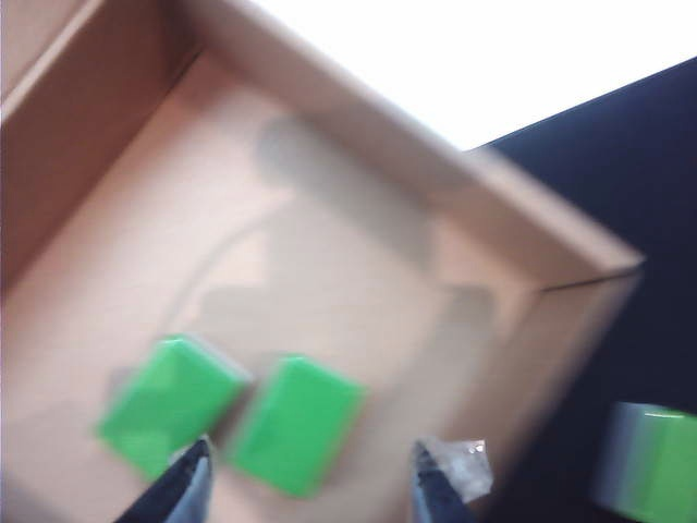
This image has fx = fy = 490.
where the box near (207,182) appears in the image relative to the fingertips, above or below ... Above.
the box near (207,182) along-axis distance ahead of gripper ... 13.1 centimeters.
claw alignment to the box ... Left 5.5 centimeters; up 0.9 centimeters.
